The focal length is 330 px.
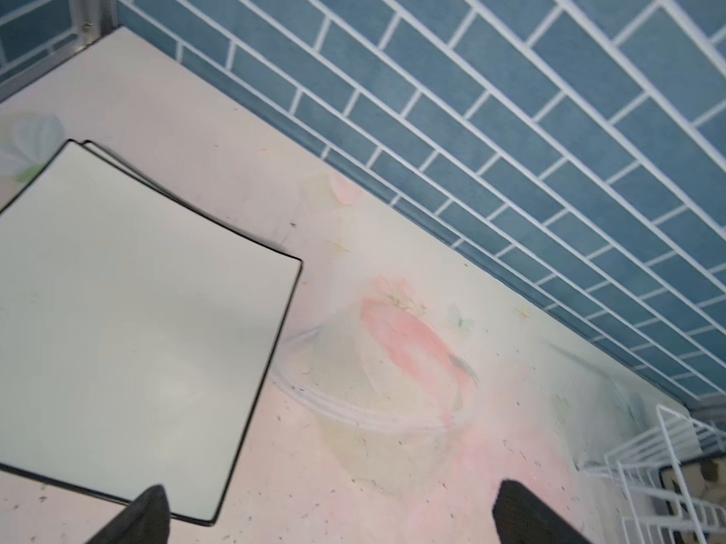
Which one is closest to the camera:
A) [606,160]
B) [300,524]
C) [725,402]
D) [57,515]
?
[57,515]

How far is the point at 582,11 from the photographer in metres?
0.353

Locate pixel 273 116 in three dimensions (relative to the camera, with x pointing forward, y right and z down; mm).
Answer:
(471, -127, -198)

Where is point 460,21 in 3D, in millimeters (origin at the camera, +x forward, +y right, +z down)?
(370, 94, -232)

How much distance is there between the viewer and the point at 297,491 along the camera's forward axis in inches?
10.24

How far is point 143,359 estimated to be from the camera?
23.7cm

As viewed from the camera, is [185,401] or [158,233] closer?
[185,401]

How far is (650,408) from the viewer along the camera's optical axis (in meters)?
0.631

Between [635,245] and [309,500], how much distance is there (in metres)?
0.531

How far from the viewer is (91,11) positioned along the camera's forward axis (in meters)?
0.394

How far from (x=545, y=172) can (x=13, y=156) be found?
0.560 metres

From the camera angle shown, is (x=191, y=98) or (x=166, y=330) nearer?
(x=166, y=330)

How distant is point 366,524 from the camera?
277 mm

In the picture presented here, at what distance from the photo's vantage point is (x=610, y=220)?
1.606 ft

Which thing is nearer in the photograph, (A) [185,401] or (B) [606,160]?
(A) [185,401]

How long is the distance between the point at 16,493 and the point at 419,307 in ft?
1.298

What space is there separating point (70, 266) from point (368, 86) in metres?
0.358

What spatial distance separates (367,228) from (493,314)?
227 millimetres

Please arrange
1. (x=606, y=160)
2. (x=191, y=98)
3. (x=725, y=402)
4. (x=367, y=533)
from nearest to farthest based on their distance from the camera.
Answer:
(x=367, y=533), (x=191, y=98), (x=606, y=160), (x=725, y=402)

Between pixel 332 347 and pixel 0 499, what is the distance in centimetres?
25.9

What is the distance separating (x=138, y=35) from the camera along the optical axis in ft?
1.393

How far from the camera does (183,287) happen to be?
0.278 metres

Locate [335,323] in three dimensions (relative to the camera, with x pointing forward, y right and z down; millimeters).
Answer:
(357, -32, 54)
